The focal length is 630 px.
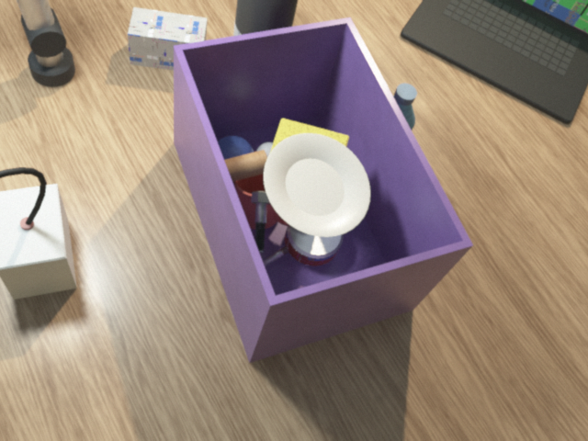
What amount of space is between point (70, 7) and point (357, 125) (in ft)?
1.884

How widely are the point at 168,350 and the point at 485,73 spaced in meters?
0.774

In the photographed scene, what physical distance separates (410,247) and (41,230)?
0.493 metres

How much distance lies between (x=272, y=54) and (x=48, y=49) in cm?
35.2

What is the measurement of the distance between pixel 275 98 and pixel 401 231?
0.294 m

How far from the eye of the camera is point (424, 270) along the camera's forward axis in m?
0.779

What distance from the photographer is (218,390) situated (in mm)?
845

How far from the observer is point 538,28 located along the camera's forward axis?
1282mm

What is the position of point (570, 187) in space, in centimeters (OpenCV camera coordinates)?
(48.2, -5.7, 111.2)

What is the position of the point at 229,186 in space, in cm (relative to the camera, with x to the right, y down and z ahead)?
(-7.6, -3.9, 74.2)

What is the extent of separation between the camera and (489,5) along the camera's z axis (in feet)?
4.227

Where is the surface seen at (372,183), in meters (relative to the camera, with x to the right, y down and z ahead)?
(0.118, -0.056, 0.953)

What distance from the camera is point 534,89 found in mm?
1196

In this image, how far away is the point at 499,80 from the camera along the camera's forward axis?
3.914 feet

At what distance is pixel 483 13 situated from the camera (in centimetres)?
127.6

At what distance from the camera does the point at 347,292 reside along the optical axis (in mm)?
742

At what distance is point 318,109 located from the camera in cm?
107.4

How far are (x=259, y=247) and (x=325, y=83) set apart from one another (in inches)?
12.41
